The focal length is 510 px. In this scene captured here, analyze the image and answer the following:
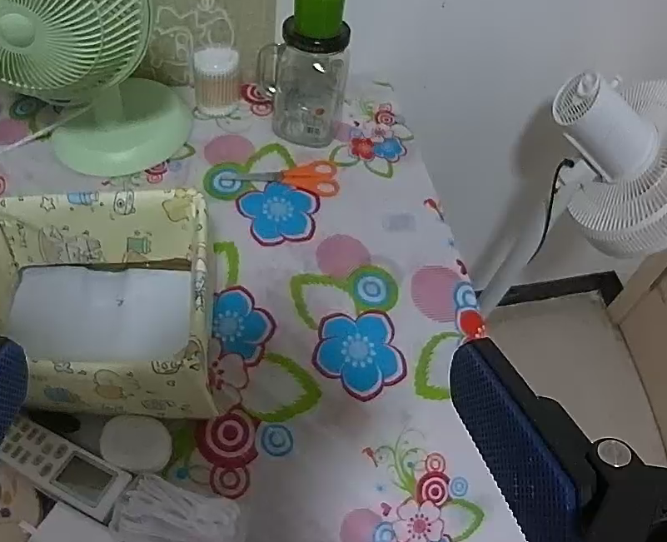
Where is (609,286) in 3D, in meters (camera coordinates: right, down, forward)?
(0.841, 0.075, 1.400)

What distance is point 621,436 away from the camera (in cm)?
119.0

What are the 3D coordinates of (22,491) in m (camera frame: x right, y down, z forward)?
(-0.221, 0.177, 0.308)

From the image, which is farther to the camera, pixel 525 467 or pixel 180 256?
pixel 180 256

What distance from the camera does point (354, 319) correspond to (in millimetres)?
456

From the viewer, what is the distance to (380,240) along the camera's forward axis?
0.514 meters

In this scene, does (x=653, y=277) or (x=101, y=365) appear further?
(x=653, y=277)

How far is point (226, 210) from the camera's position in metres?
0.509

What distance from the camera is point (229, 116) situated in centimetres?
59.7

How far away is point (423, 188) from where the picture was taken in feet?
1.853

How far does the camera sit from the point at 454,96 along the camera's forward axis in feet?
2.439

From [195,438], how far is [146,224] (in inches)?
6.97

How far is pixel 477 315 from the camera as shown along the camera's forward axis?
1.563 ft

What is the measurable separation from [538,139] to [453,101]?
215 mm

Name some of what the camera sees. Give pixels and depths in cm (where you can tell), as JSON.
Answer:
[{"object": "yellow patterned box", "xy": [107, 380], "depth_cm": 29.9}, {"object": "white remote", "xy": [62, 468], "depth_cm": 31.4}, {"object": "round white case", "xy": [134, 445], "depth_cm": 34.3}, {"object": "bagged white cable", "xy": [178, 526]}]

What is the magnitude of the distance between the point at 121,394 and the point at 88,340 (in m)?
0.102

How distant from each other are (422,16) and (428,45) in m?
0.049

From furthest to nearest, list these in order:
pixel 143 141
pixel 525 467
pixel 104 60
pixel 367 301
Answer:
pixel 143 141 → pixel 367 301 → pixel 104 60 → pixel 525 467
